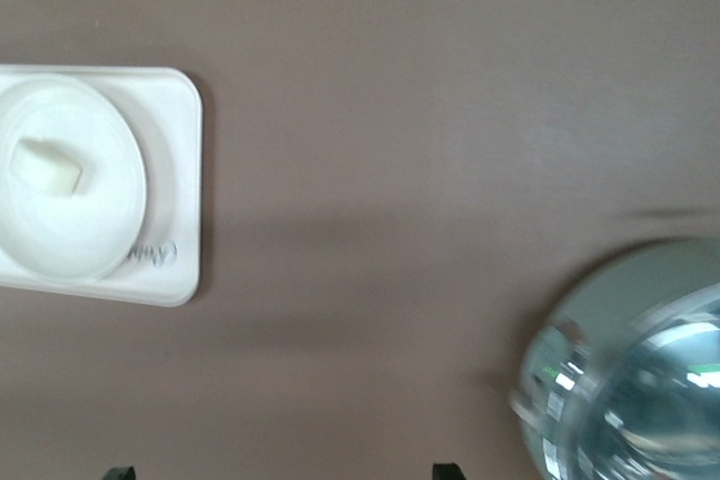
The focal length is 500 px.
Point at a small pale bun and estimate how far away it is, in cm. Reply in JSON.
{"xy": [48, 167], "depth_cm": 45.7}
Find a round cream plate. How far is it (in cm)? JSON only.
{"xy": [100, 233], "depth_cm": 50.4}
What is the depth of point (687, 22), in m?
0.36
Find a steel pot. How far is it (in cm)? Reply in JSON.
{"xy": [639, 393], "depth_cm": 37.7}
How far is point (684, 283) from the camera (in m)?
0.30
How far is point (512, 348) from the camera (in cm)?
43.9
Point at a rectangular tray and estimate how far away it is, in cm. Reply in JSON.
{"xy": [176, 135], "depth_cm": 46.6}
